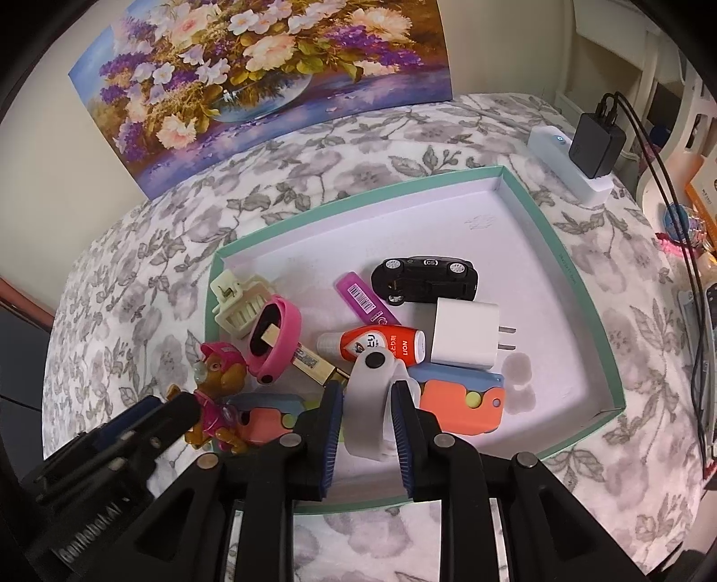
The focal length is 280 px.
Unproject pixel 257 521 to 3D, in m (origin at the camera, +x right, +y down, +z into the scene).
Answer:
(-0.024, 0.047, 0.047)

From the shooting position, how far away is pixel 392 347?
16.5 cm

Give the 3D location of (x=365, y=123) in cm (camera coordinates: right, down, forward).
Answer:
(0.3, -27.1, 32.0)

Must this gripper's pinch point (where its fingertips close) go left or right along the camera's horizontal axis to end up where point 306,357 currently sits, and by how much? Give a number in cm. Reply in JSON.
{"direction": "left", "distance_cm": 4.1}

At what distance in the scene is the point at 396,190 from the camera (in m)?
0.224

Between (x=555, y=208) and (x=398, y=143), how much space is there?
19.6cm

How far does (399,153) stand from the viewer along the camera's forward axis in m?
0.278

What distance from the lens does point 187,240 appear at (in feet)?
1.004

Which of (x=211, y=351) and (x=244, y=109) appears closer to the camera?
(x=211, y=351)

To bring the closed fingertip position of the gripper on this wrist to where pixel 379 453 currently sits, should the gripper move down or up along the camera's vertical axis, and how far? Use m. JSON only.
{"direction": "down", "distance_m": 0.029}

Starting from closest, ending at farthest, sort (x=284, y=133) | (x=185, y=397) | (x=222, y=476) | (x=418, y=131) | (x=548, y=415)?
1. (x=222, y=476)
2. (x=185, y=397)
3. (x=548, y=415)
4. (x=418, y=131)
5. (x=284, y=133)

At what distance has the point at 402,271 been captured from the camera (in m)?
0.185

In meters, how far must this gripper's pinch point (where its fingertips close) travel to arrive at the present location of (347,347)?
0.053

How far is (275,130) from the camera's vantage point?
0.348 meters

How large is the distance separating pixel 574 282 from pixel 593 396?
0.089 m

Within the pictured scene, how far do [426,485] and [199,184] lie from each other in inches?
19.45

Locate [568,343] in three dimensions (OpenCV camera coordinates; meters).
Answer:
(0.157, 0.021, 0.168)

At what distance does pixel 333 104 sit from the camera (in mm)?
320

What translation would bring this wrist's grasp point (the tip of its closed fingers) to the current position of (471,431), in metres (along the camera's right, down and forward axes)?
(0.065, 0.035, 0.021)

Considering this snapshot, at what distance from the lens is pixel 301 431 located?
8.9cm

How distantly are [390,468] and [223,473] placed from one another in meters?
0.132

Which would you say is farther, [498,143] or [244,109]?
[244,109]

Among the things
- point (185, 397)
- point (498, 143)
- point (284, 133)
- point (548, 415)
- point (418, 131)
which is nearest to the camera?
point (185, 397)

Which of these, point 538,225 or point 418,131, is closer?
point 538,225

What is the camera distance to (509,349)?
17.8 cm

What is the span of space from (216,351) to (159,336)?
16.8 centimetres

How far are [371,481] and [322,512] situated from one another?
42 mm
